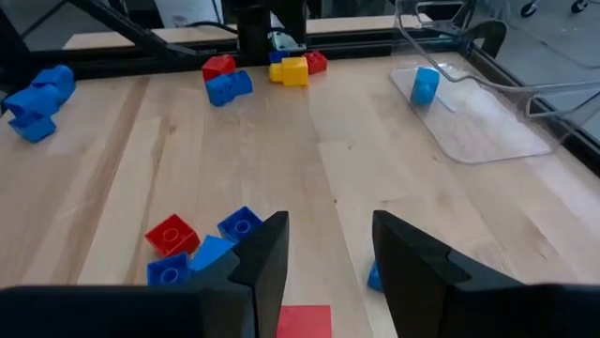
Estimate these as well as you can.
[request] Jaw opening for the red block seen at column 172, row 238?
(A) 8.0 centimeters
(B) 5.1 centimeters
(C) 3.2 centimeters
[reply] C
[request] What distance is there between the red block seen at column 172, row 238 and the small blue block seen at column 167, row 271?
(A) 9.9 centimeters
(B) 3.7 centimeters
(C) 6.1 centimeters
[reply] B
